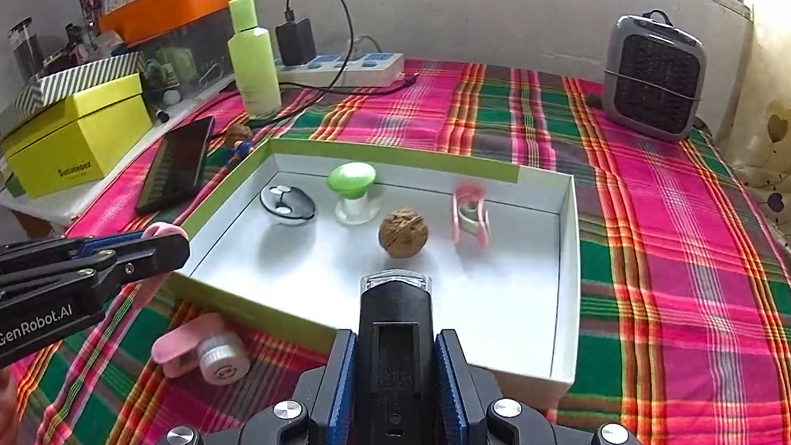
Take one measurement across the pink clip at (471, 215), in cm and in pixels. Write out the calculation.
True size ≈ 2.3 cm
Edge pixels: (452, 215), (488, 215)
Apparent size = 488 − 452 = 36 px
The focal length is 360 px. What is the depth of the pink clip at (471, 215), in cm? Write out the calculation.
Distance from the camera = focal length × true size / apparent size = 360 × 2.3 / 36 = 23.0 cm
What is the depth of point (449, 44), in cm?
53.1
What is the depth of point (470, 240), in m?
0.229
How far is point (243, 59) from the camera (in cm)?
34.2
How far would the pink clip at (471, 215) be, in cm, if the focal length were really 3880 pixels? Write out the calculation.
Distance from the camera = focal length × true size / apparent size = 3880 × 2.3 / 36 = 247.9 cm
